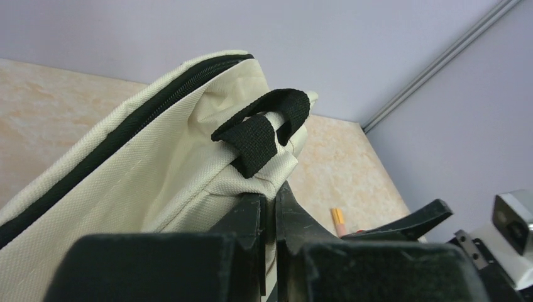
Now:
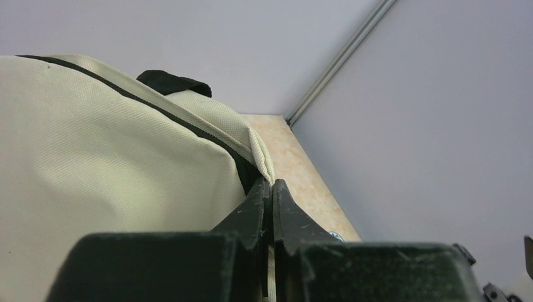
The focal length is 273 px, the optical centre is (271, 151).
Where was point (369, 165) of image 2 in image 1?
[443, 176]
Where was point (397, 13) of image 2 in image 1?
[489, 38]
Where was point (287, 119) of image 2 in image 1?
[362, 127]
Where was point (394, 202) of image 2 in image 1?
[466, 213]
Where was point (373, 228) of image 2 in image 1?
[441, 236]
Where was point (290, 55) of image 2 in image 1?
[380, 70]
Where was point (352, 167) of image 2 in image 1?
[425, 176]
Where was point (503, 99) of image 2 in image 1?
out of view
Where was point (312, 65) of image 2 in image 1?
[397, 79]
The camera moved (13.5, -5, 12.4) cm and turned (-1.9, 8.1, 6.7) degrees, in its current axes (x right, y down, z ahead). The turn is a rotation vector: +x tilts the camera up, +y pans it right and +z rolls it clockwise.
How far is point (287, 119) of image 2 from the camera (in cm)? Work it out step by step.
Same point in image 1: (362, 127)
Lens distortion: small
With the camera's turn undone = (362, 127) rotated by (1.9, -8.1, -6.7) degrees = (317, 111)
Disparity in x = 317 - 287 = 30 px
Pixels from centre = 317 - 271 = 46 px
Depth = (focal length * move right - pixels from centre * move ahead) / disparity = (273 * 13.5 - 46 * 12.4) / 30 = (3685.5 - 570.4) / 30 = 3115.1 / 30 = 103.8 cm
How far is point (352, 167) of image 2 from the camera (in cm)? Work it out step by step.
Same point in image 1: (425, 176)
Lens distortion: small
With the camera's turn undone = (425, 176) rotated by (1.9, -8.1, -6.7) degrees = (379, 151)
Disparity in x = 379 - 352 = 27 px
Pixels from centre = 379 - 271 = 108 px
Depth = (focal length * move right - pixels from centre * move ahead) / disparity = (273 * 13.5 - 108 * 12.4) / 27 = (3685.5 - 1339.2) / 27 = 2346.3 / 27 = 86.9 cm
